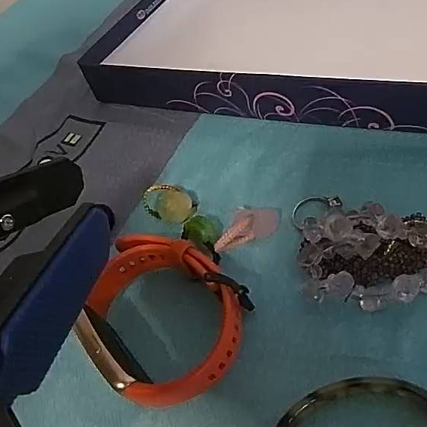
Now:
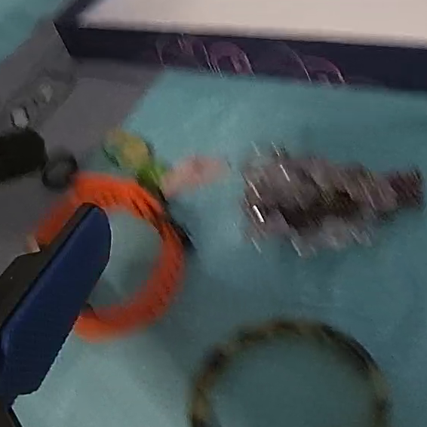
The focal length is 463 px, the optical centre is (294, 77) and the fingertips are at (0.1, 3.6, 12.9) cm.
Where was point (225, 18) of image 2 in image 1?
[258, 58]
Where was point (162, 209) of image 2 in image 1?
[214, 266]
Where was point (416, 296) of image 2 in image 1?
out of view
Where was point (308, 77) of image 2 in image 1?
[355, 121]
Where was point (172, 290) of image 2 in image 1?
[234, 353]
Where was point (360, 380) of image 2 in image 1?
out of view
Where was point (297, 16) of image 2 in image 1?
[332, 54]
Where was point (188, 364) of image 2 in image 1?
out of view
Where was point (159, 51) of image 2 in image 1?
[194, 94]
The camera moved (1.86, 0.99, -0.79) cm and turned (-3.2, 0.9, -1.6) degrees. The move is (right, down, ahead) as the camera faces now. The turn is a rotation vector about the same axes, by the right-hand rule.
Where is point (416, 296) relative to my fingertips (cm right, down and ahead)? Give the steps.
Match in image 1: out of view, so can't triangulate
Depth by eye ≈ 14.2 cm
Right of the camera ≈ 4.2 cm
Down from the camera ≈ 7.5 cm
Offset = (right, down, depth) - fingertips = (4.2, 7.5, 14.2) - (0.1, 3.6, 12.9) = (4.1, 3.9, 1.3) cm
Would closing now pinch that exact spot? no
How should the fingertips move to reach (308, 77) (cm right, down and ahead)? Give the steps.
Match in image 1: (355, 121)
Lens distortion: small
Without the rotation = (355, 121) rotated by (3.2, -0.9, 1.6) degrees = (347, 97)
Shift in x = 347 - 308 = 39 px
Pixels from centre = 347 - 294 = 53 px
Depth = (focal length · move right - pixels from centre · move ahead) / shift = (463 · 1.86 - 53 · (-0.79)) / 39 = (861.18 - (-41.87)) / 39 = 903.05 / 39 = 23.2 cm
Right of the camera = (x - centre x) · depth / focal length = (308 - 294) · 23.2 / 463 = 0.7 cm
Down from the camera = (y - centre y) · depth / focal length = (77 - 77) · 23.2 / 463 = 0.0 cm
Offset = (right, down, depth) - fingertips = (0.7, 0.0, 23.2) - (0.1, 3.6, 12.9) = (0.6, -3.6, 10.3) cm
Would closing now pinch that exact spot? no
